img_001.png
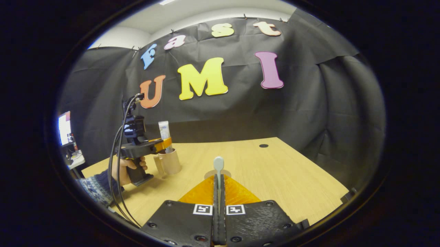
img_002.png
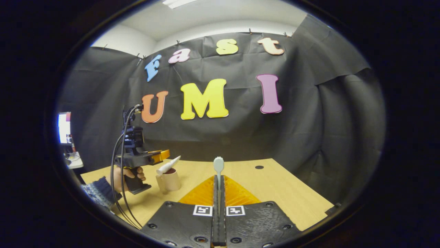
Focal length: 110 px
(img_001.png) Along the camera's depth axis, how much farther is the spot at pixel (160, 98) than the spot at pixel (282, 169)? It's 45.2cm deeper.
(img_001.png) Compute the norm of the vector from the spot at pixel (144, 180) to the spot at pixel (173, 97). Best guess: 68.0cm.
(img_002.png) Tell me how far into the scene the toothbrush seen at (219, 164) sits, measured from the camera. Close to 14.1cm.
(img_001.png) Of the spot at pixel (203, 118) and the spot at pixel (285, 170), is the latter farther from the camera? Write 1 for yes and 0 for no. 0
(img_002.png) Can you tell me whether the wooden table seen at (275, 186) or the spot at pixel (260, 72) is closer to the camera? It looks like the wooden table seen at (275, 186) is nearer.
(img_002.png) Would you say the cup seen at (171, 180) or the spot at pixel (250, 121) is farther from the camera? the spot at pixel (250, 121)
